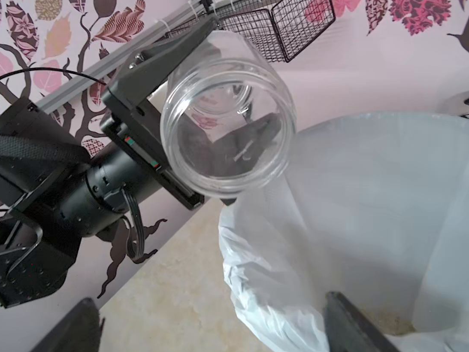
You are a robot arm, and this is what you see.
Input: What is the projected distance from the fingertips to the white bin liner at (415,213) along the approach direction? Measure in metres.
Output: 0.20 metres.
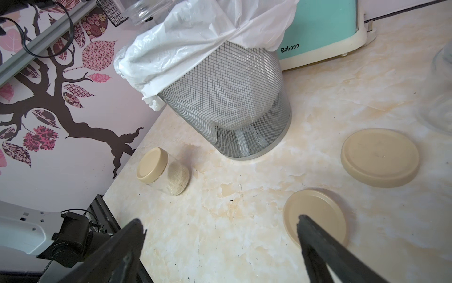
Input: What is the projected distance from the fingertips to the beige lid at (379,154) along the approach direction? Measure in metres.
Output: 0.13 metres.
